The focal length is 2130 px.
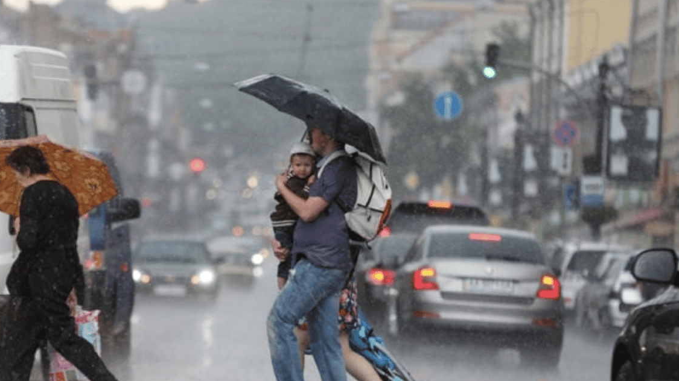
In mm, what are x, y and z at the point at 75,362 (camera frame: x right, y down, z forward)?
(-1589, 1032, 12780)

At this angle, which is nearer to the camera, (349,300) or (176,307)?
(349,300)

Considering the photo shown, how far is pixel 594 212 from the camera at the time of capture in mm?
55914

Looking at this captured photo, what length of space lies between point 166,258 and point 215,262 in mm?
1150

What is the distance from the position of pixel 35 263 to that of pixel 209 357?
8766 millimetres

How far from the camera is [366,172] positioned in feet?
41.2

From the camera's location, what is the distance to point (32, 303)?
41.6 feet

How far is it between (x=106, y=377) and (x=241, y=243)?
60233 millimetres

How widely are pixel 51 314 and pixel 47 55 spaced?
16.2 ft

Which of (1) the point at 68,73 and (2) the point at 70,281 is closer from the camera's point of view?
(2) the point at 70,281

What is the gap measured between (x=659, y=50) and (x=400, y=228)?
1587 inches

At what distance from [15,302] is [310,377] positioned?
5.56 metres

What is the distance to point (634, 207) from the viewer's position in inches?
2902

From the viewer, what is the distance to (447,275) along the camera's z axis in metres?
22.4

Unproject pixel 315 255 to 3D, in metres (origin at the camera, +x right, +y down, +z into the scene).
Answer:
(-0.14, 0.38, 12.41)

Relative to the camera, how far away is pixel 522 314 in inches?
879

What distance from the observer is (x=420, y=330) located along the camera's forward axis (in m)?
22.4

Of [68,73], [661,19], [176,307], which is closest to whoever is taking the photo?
[68,73]

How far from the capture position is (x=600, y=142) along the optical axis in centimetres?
5396

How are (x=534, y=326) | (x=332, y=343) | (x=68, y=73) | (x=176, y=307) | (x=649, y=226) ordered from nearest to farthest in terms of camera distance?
1. (x=332, y=343)
2. (x=68, y=73)
3. (x=534, y=326)
4. (x=176, y=307)
5. (x=649, y=226)

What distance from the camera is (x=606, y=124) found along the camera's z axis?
55.1 meters

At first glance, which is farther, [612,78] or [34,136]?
[612,78]

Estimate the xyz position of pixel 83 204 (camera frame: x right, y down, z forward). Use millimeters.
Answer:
(-1685, 93, 14005)
